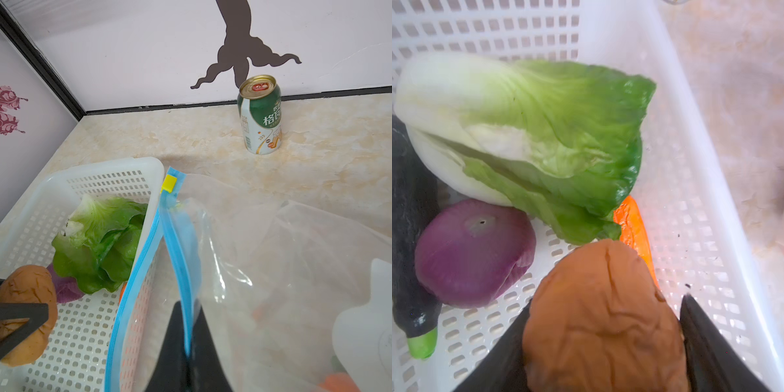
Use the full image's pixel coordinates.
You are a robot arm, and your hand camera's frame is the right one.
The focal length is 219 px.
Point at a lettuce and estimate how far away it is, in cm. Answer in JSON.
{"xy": [536, 136], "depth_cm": 12.8}
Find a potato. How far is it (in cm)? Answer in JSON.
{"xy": [604, 315], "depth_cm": 6.7}
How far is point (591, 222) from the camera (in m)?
0.153
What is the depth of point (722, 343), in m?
0.063
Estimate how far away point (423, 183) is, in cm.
16.7
